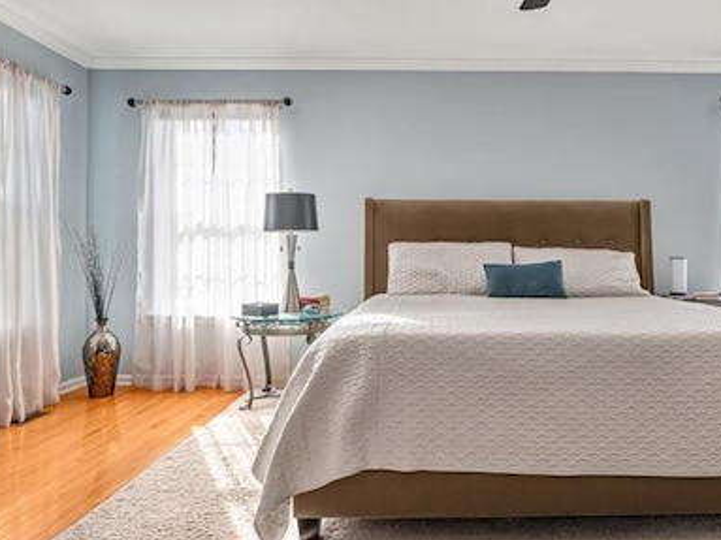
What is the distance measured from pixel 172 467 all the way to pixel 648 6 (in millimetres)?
3571

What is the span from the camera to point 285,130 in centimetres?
483

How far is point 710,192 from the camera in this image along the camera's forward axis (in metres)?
4.54

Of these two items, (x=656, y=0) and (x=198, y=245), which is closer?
(x=656, y=0)

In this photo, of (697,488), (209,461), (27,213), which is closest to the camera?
(697,488)

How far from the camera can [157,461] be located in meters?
3.09

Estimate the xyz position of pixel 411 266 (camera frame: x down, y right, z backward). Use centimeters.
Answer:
(-3, 34, -404)

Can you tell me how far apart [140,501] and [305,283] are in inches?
95.6

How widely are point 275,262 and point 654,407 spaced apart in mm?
3282

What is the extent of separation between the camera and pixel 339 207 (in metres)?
4.81

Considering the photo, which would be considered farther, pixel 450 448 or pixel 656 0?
pixel 656 0

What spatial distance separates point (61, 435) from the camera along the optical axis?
12.0 feet

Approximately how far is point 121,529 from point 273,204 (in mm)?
2323

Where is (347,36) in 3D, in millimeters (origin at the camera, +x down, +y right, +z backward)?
(-1588, -81, -4252)

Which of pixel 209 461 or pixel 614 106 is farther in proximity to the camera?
pixel 614 106

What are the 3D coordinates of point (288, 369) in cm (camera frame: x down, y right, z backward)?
(74, -52, -483)

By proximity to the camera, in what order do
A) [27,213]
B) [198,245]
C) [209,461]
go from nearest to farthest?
1. [209,461]
2. [27,213]
3. [198,245]

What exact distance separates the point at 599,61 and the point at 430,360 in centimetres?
348

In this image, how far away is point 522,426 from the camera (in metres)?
1.99

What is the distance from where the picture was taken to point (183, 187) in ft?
16.0

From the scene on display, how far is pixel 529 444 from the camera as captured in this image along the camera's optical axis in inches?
78.0

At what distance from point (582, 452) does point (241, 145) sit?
141 inches

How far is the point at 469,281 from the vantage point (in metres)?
3.95
